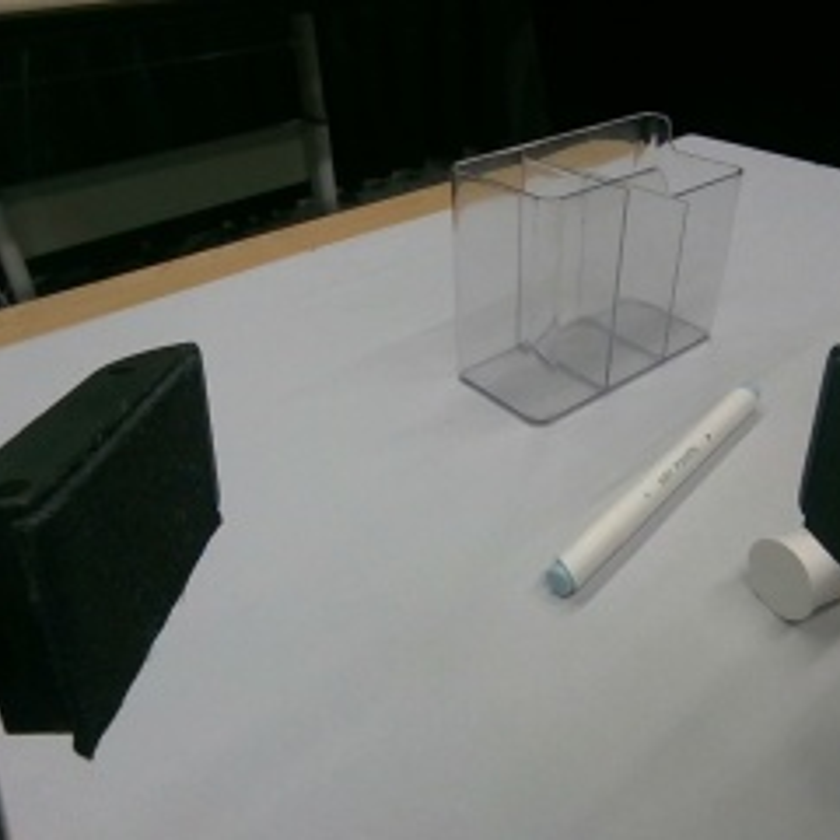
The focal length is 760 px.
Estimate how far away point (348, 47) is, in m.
2.306
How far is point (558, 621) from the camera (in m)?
0.247
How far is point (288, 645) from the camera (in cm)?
24.3
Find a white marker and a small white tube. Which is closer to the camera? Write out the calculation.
White marker: pixel (624, 516), depth ≈ 27.0 cm
Small white tube: pixel (799, 582), depth ≈ 23.2 cm
Compare the depths: 23.2 < 27.0
Closer to the camera: small white tube
